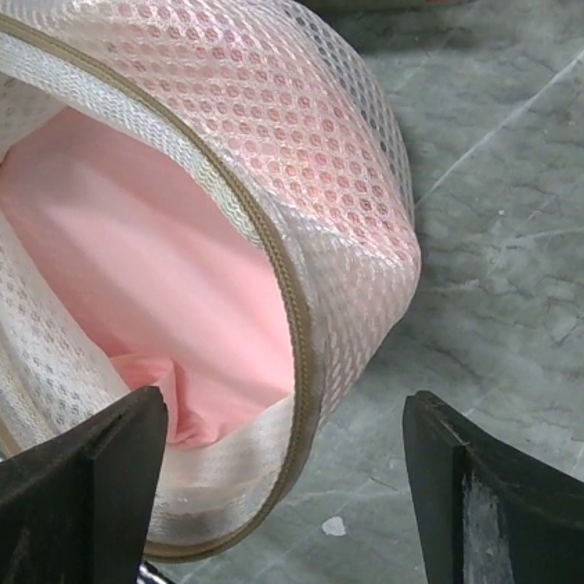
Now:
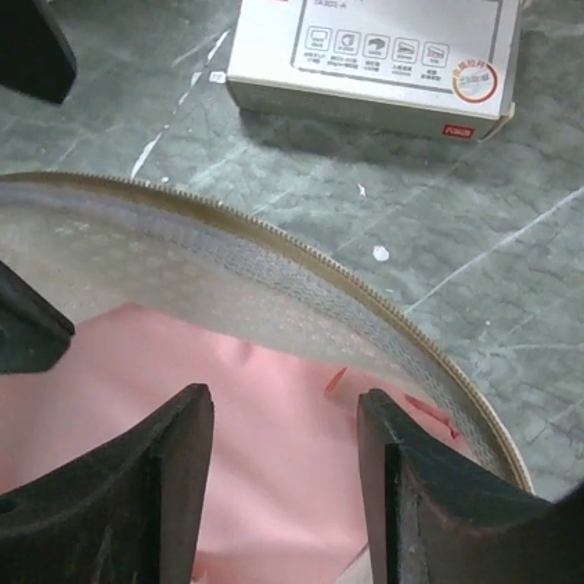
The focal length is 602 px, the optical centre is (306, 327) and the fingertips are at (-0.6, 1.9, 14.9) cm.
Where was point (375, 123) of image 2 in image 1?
[354, 7]
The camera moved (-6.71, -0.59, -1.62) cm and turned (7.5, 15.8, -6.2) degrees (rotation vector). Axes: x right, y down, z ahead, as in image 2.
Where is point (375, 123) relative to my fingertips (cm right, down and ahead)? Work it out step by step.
Match in image 1: (354, 7)
Lens distortion: small
Corrected for the turn = (354, 7) rotated by (-7.5, -15.8, 6.2) degrees = (217, 98)
Parallax in x = 217 - 375 = -158 px
Pixels from centre = 217 - 306 = -89 px
Depth = (focal length × move right - pixels from centre × move ahead) / parallax = (602 × (-6.71) - (-89) × (-1.62)) / (-158) = (-4039.42 - 144.18) / (-158) = -4183.6 / (-158) = 26.5 cm
Right of the camera = (x - centre x) × depth / focal length = (375 - 306) × 26.5 / 602 = 3.0 cm
Down from the camera = (y - centre y) × depth / focal length = (123 - 327) × 26.5 / 602 = -9.0 cm
Offset = (right, down, depth) - fingertips = (3.0, -9.0, 26.5) - (-0.6, 1.9, 14.9) = (3.6, -10.9, 11.6) cm
Between the fingers? no
